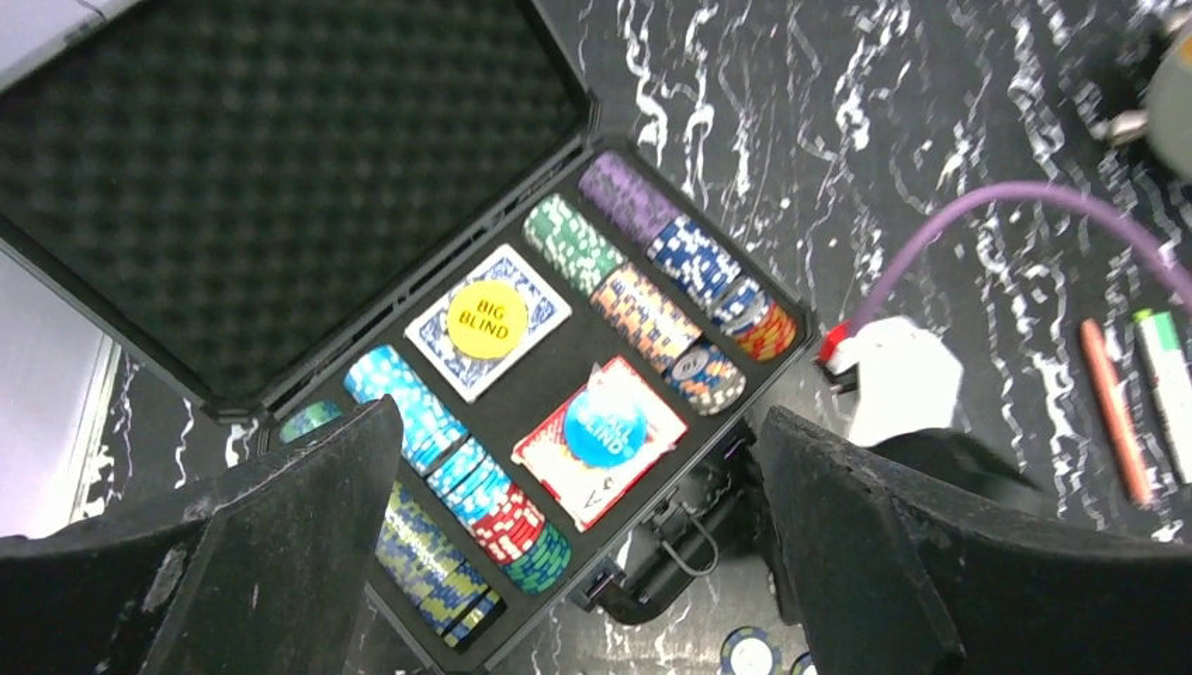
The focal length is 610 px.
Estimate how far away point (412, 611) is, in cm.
36.0
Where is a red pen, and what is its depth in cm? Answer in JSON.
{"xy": [1111, 408], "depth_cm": 44.5}
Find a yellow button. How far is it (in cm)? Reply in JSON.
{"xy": [484, 321], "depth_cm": 38.1}
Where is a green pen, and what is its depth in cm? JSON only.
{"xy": [1167, 371], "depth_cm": 45.1}
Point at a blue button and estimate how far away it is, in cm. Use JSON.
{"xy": [605, 429], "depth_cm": 36.4}
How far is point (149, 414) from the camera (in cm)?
43.6
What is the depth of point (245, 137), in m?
0.360
